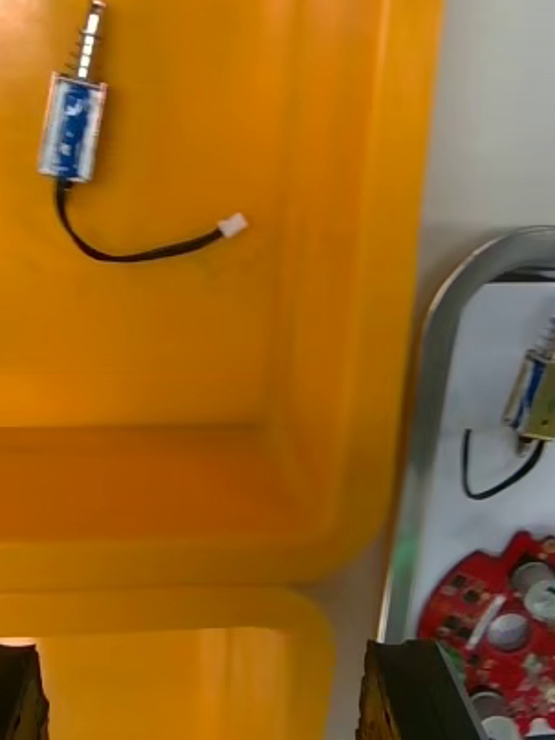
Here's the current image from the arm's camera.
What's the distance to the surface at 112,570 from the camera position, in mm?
200
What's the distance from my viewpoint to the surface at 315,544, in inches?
8.3
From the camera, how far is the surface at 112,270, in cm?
23.7
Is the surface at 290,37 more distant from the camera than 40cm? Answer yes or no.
No
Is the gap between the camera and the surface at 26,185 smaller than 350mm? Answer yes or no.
Yes
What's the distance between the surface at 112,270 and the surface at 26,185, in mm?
39
